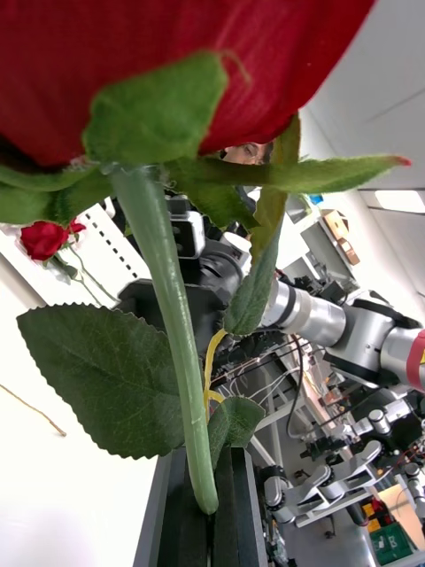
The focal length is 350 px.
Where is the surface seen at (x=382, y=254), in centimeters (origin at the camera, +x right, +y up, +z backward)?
(239.2, 40.3, -479.9)

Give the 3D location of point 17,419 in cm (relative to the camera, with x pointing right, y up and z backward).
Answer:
(-25.1, -17.7, -44.7)

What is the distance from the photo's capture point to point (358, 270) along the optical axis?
484.0 centimetres

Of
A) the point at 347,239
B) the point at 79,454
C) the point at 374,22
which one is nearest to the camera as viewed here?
the point at 79,454

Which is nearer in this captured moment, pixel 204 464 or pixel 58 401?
pixel 204 464

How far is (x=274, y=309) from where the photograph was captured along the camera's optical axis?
0.522 m

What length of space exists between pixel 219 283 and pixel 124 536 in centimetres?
39.7

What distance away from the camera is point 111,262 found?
2.835 ft

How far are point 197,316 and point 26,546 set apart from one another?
12.53 inches

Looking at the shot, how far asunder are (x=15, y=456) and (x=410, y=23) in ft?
11.785

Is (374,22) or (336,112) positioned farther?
(336,112)

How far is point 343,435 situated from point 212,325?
2.326 meters

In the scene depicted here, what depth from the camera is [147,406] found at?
107 mm

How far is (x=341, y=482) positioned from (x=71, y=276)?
2.162 meters

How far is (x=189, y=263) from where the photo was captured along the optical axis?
0.381 m

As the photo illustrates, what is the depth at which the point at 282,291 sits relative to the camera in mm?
523

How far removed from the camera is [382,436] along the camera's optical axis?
2208 millimetres

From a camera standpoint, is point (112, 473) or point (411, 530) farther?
point (411, 530)

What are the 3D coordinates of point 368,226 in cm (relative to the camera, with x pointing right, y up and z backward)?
(219.3, 79.7, -479.8)

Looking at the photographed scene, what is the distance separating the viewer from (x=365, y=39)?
3.105 m

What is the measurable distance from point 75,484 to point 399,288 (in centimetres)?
515.5

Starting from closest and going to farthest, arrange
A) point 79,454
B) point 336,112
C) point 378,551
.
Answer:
point 79,454 → point 378,551 → point 336,112

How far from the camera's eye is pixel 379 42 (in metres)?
2.990
